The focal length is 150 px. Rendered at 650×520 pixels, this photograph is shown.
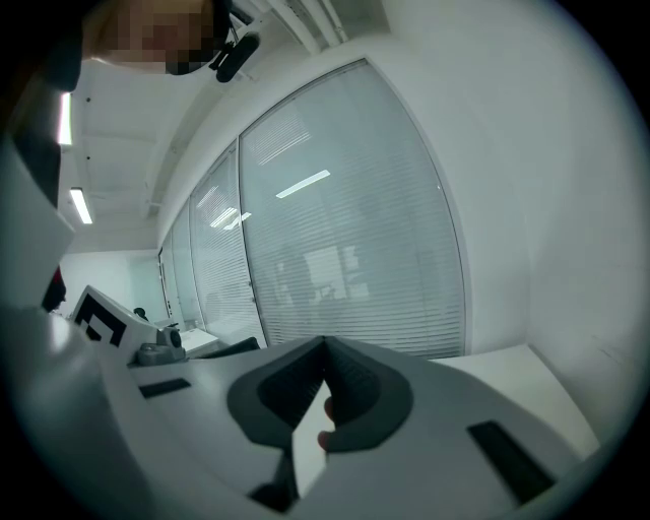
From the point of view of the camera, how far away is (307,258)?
2.300ft

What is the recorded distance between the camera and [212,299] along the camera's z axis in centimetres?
116.8

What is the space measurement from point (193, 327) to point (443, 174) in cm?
252.5

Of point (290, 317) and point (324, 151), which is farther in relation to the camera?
point (290, 317)

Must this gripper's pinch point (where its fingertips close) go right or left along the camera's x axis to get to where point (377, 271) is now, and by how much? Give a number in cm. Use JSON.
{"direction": "right", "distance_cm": 20.0}

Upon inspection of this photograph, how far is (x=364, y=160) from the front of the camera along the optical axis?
0.554m

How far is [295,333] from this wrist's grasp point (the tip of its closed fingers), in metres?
0.768

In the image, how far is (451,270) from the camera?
1.459 ft

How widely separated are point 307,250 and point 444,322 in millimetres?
635

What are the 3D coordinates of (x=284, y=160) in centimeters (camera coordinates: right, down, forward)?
(-22.3, -52.4, 73.0)

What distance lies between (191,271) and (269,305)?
49.78 inches

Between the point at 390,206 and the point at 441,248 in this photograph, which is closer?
the point at 441,248

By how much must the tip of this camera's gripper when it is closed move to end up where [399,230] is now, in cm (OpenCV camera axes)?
(27.2, -15.5, 41.2)

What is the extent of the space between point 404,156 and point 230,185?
3.732 ft

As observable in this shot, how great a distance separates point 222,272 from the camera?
104.8 cm

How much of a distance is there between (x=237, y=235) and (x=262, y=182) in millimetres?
387

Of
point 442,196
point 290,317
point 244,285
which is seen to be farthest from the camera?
point 244,285

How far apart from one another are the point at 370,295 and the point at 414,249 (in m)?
0.240

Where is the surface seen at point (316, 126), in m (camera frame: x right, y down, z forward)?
(-0.050, -0.670, 0.637)

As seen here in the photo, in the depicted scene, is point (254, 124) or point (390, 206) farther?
point (254, 124)

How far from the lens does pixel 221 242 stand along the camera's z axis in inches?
40.65

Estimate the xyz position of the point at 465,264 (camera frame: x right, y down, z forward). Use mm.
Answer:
(473, 21, 415)

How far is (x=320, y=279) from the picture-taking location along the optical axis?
2.224 ft

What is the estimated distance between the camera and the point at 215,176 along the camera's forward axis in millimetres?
1081

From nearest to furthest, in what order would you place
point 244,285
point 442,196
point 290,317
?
1. point 442,196
2. point 290,317
3. point 244,285

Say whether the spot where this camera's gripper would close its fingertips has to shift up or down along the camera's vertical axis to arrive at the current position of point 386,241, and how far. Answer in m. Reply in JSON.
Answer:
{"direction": "up", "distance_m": 0.116}

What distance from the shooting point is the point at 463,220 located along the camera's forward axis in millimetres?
407
